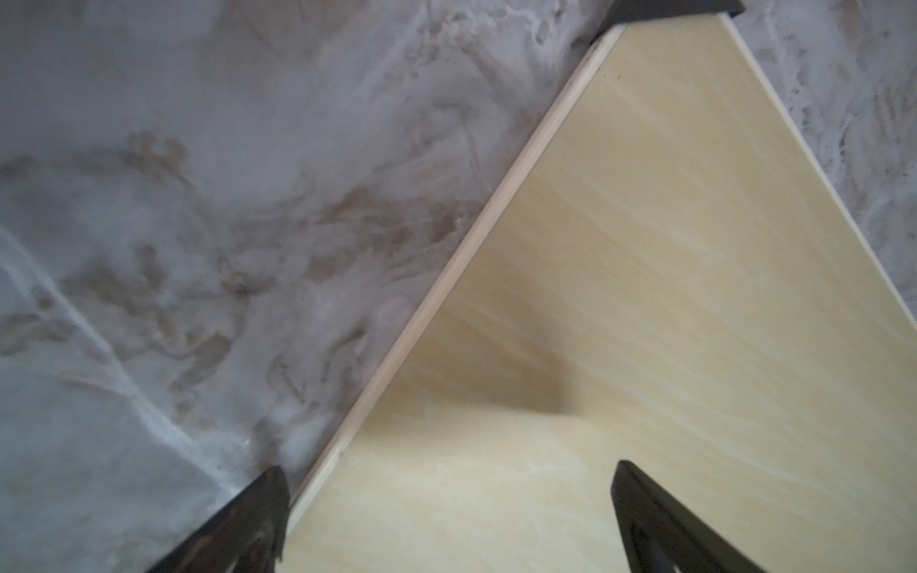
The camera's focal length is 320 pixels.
Find the gripper displacement, left-right and up-down in the camera view, that aligns it with the large pale board at pixel <673, 321>.
a: left: 8.2 cm, down: 2.7 cm
b: right: 8.2 cm, down: 2.7 cm
c: right: 8.2 cm, up: 2.7 cm
d: left: 8.2 cm, up: 2.7 cm
Answer:
c
What's the range from the camera to the large pale board at pixel <673, 321>?
a: 11.9 cm
b: 16.8 cm
c: 8.4 cm
Answer:
a
